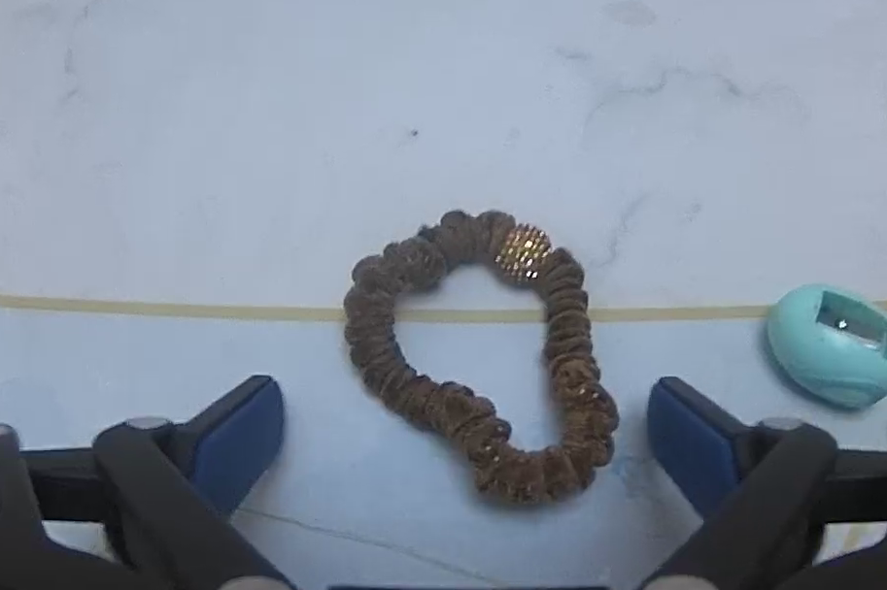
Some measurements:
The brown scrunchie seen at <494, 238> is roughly 5 cm across.
